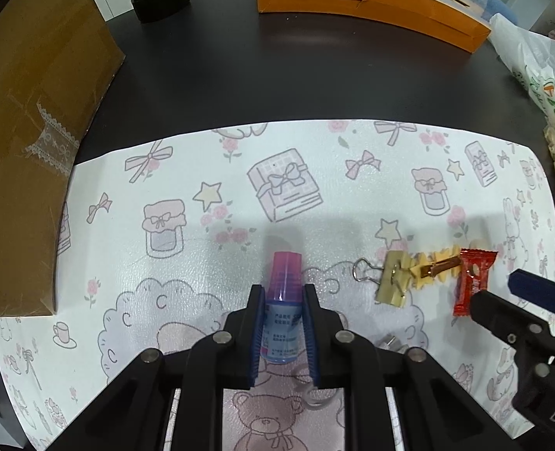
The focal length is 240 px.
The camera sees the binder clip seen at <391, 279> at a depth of one hundred twenty-seven millimetres.
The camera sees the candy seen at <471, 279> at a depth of one hundred nineteen millimetres.
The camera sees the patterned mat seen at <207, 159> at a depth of one hundred fifty millimetres.
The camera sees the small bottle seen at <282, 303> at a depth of one hundred fourteen millimetres.
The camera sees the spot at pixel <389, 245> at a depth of one hundred thirty-eight millimetres.
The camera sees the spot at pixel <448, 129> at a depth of one hundred sixty millimetres.
